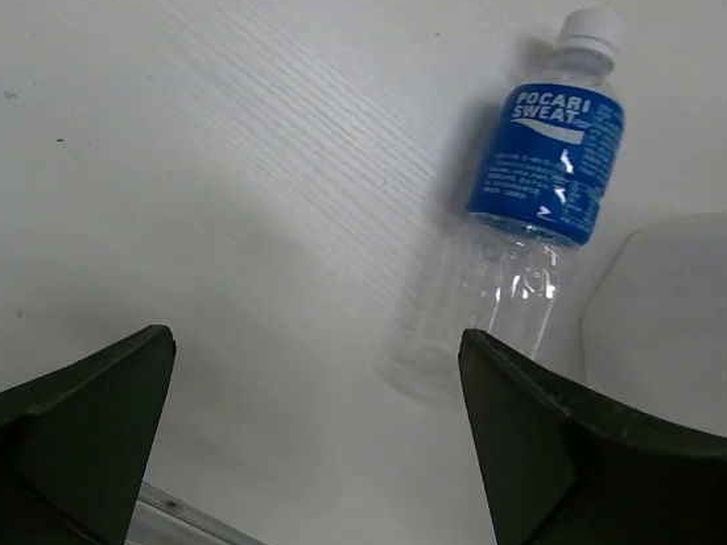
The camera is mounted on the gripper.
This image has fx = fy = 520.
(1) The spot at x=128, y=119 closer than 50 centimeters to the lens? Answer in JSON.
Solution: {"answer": true}
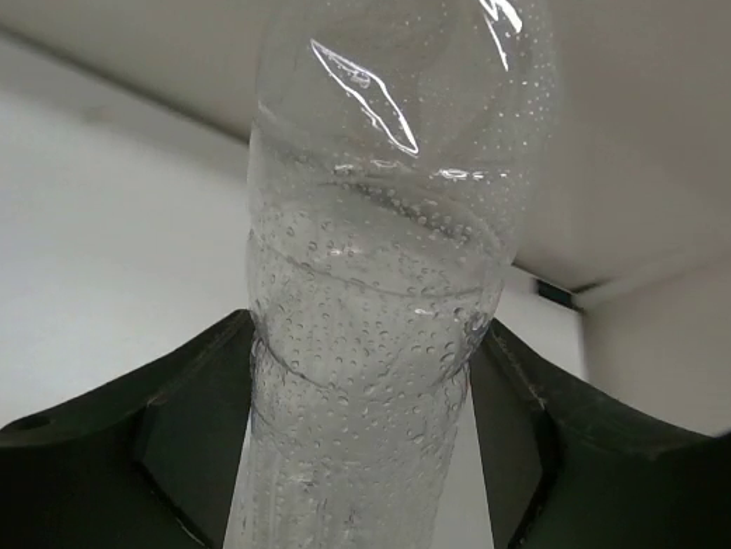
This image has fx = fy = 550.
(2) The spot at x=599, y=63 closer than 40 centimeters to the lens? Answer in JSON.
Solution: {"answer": false}
